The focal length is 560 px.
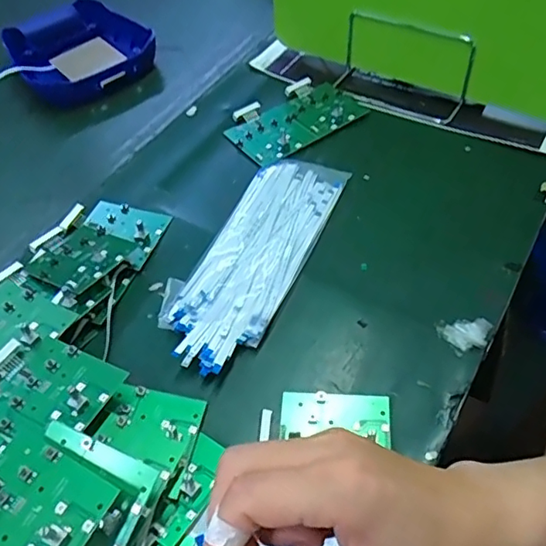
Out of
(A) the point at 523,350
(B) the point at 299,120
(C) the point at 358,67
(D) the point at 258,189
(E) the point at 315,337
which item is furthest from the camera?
(A) the point at 523,350

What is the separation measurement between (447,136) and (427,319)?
254 millimetres

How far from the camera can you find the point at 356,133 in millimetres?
648

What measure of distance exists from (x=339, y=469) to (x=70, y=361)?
0.902 ft

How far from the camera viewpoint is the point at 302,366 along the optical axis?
17.59 inches

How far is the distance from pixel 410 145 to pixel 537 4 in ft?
0.716

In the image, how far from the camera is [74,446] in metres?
0.362

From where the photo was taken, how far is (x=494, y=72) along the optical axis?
0.566 m

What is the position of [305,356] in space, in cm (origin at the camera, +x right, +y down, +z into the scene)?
(2.6, 6.8, 45.3)

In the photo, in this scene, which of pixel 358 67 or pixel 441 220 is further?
pixel 358 67

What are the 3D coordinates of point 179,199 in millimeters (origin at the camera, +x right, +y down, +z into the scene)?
(-97, -75, 581)

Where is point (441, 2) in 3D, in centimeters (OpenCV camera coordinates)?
(16.3, -26.0, 54.2)

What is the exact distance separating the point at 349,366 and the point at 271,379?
63 millimetres

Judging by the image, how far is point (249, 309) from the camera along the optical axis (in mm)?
472

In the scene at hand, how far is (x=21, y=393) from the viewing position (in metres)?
0.400

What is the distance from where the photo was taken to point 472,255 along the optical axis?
0.512 metres

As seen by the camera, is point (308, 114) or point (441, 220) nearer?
point (441, 220)

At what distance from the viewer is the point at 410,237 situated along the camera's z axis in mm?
538

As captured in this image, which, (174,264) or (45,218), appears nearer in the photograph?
(174,264)

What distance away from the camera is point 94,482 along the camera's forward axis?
33.4 centimetres

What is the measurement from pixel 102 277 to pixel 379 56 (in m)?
0.437

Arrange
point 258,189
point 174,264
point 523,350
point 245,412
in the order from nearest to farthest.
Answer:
point 245,412 < point 174,264 < point 258,189 < point 523,350

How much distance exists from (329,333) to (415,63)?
1.227 ft
